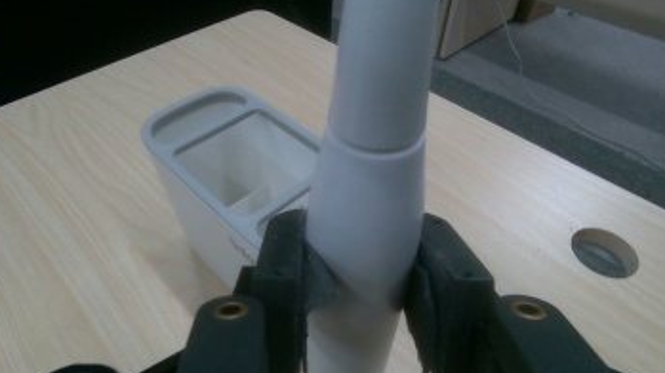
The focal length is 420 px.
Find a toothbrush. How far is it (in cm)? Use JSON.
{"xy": [372, 195], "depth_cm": 7.8}
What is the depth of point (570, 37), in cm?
179.9
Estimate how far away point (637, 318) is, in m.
0.291
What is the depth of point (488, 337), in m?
0.071
